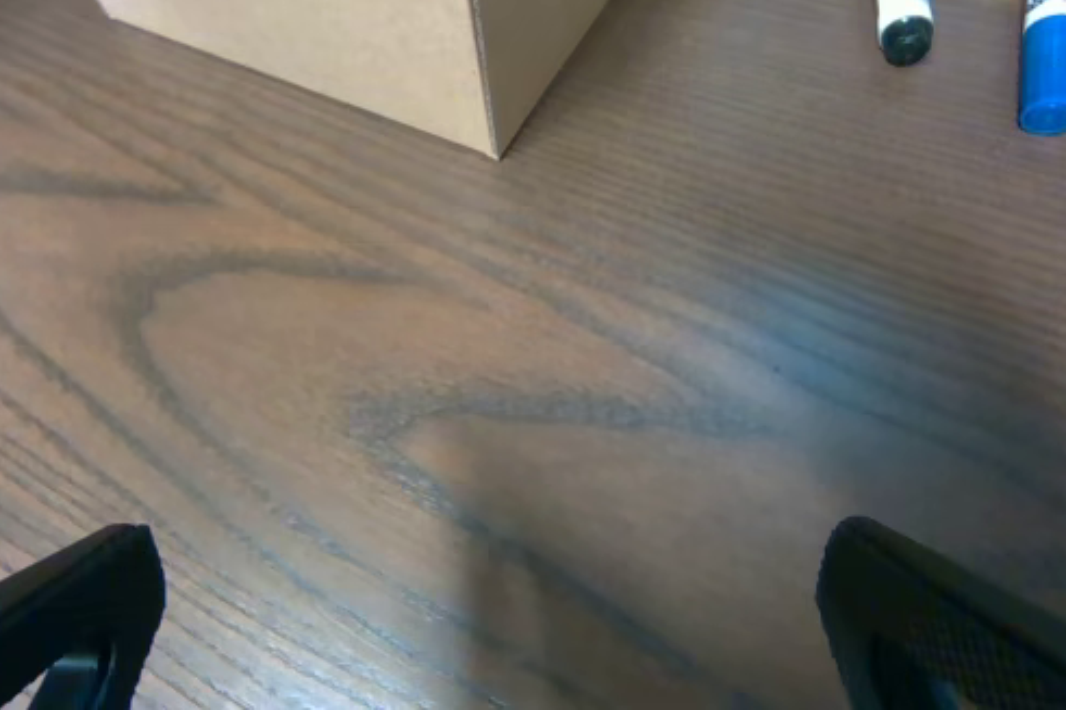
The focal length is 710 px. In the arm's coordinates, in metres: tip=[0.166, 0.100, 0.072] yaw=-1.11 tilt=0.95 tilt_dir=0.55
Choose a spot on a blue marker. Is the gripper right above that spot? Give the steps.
Blue marker: at (1049, 61)
Going straight down, the gripper lands at: (525, 636)
Offset right in the image ≈ 0.168 m
Offset up in the image ≈ 0.160 m
Image right, in the arm's axes = (cos(yaw), sin(yaw)) = (cos(-1.11), sin(-1.11)) = (0.445, -0.896)
Image up, in the arm's axes = (-sin(yaw), cos(yaw)) = (0.896, 0.445)
Move = offset right × image right + offset up × image up = 0.168 × (0.445, -0.896) + 0.160 × (0.896, 0.445) = (0.218, -0.079) m
New position = tip + move = (0.166, 0.100) + (0.218, -0.079) = (0.384, 0.021) m
Length of the move = √(0.218² + (-0.079)²) = 0.232 m
Lined up (within 0.02 m)? 0.232 ≥ 0.02, so no
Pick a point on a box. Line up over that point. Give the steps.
Box: at (424, 22)
Going straight down, the gripper lands at: (525, 636)
Offset right in the image ≈ -0.021 m
Offset up in the image ≈ 0.152 m
Image right, in the arm's axes = (cos(yaw), sin(yaw)) = (cos(-1.11), sin(-1.11)) = (0.445, -0.896)
Image up, in the arm's axes = (-sin(yaw), cos(yaw)) = (0.896, 0.445)
Move = offset right × image right + offset up × image up = -0.021 × (0.445, -0.896) + 0.152 × (0.896, 0.445) = (0.127, 0.086) m
New position = tip + move = (0.166, 0.100) + (0.127, 0.086) = (0.293, 0.186) m
Length of the move = √(0.127² + 0.086²) = 0.153 m
Already lined up (within 0.02 m)? 0.153 ≥ 0.02, so no
